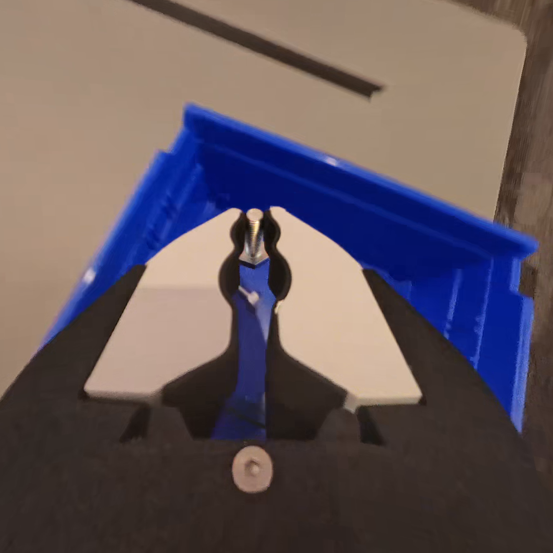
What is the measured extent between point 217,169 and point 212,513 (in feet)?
0.69

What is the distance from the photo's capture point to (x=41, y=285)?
0.24 m

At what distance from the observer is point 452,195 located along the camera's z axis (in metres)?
0.32

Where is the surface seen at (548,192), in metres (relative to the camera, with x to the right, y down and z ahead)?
(0.972, -0.313, 1.252)

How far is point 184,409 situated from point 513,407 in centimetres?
17.0

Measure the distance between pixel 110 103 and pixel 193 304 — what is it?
0.29 metres

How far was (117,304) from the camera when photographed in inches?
3.17

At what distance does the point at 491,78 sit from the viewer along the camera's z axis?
35.4 cm

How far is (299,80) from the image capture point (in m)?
0.32

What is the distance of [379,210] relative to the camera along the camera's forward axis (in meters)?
0.21

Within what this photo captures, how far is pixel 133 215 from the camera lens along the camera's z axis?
0.17m

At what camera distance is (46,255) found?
0.810 feet

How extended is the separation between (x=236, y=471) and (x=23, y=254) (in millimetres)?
272

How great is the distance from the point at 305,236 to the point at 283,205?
0.14m

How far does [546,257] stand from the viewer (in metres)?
1.19

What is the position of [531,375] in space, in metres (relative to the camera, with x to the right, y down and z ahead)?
(0.752, 0.283, 1.100)

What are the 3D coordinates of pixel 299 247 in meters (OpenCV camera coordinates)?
(0.007, -0.010, 0.104)
